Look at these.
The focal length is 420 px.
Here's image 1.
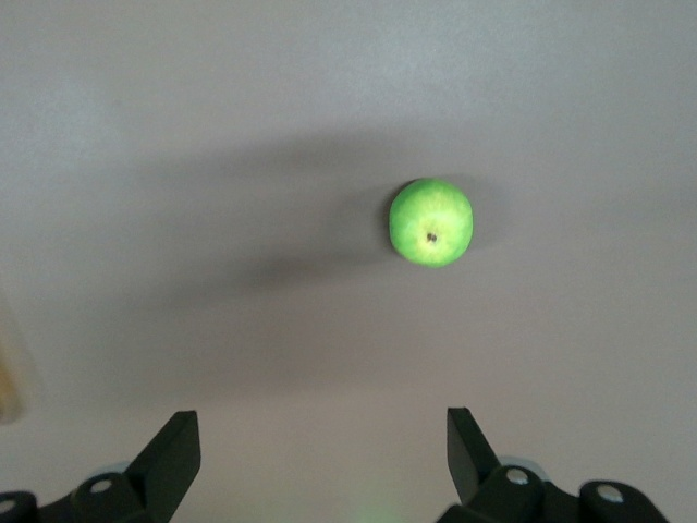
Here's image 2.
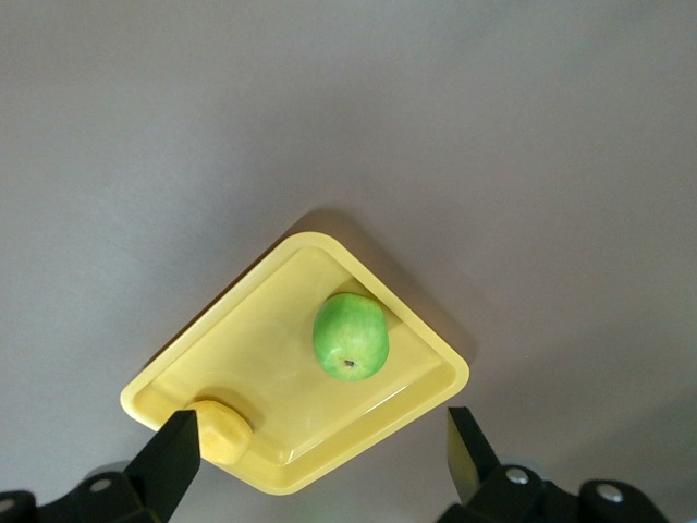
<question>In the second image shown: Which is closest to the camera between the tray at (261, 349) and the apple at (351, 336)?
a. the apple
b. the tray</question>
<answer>a</answer>
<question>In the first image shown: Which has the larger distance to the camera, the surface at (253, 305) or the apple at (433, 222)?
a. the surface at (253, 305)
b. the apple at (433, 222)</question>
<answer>a</answer>
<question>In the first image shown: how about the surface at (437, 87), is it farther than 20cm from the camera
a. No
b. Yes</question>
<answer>b</answer>
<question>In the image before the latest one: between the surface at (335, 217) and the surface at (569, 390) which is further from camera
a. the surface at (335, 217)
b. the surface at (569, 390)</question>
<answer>b</answer>
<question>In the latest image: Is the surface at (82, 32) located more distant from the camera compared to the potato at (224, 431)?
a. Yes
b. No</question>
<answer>b</answer>
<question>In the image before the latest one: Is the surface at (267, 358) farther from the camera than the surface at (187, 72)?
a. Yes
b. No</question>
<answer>a</answer>
